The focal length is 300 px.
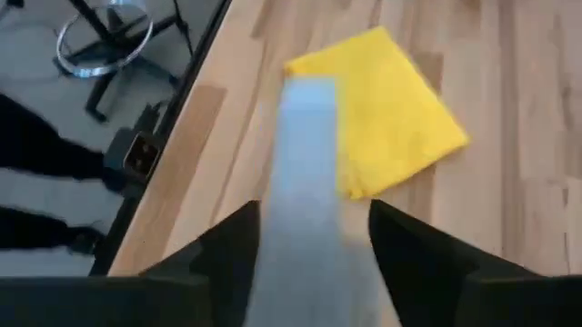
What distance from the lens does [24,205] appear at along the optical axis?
1.280 m

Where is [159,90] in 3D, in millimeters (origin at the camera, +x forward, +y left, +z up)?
(1427, 625, 362)

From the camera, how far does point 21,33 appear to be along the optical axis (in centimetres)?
166.9

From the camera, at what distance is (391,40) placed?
40.2 cm

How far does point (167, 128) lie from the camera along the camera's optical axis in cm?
37.7

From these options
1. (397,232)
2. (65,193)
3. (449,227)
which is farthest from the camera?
(65,193)

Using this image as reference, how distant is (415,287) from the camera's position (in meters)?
0.075

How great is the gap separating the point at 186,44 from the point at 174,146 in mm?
1356

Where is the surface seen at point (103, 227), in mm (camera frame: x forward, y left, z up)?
(1216, 769, -261)

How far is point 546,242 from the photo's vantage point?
0.292m

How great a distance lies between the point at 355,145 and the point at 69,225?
131.4 centimetres

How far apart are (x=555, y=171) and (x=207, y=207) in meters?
0.387

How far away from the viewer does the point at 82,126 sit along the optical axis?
4.555 feet

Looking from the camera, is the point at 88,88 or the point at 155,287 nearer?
the point at 155,287

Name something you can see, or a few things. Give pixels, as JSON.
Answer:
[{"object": "clear bottle", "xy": [305, 173]}]

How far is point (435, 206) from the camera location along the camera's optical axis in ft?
1.035

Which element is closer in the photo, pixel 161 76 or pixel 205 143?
pixel 205 143

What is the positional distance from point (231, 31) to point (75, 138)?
130.2 centimetres
